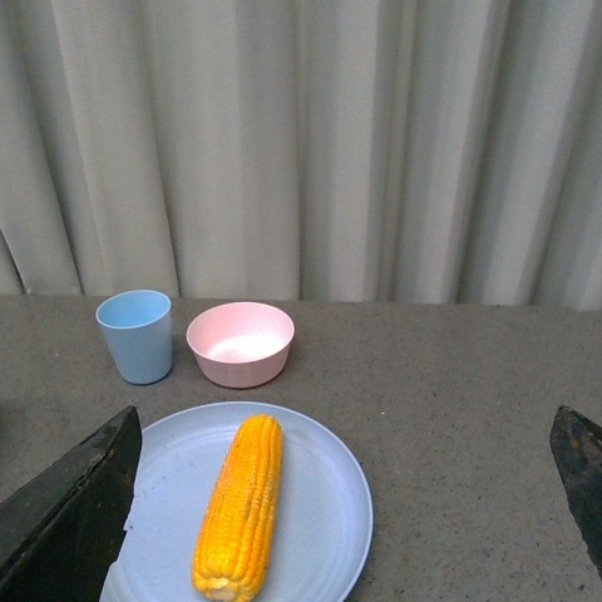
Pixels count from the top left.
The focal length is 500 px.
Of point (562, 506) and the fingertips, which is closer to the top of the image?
the fingertips
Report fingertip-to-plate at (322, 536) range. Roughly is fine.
approx 31 cm
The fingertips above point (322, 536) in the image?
yes
